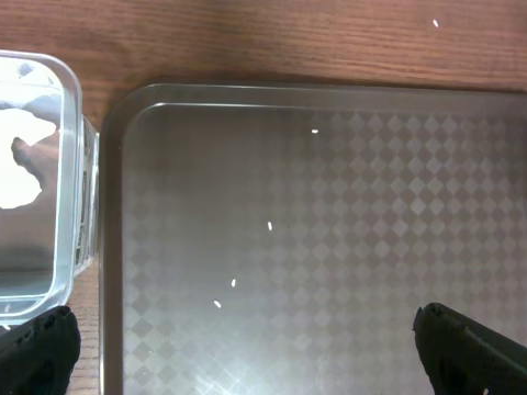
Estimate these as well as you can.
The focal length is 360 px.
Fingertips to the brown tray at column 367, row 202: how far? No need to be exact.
0.23 metres
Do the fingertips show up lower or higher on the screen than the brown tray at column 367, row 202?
lower
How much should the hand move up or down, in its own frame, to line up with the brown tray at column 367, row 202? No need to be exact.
down by 0.06 metres
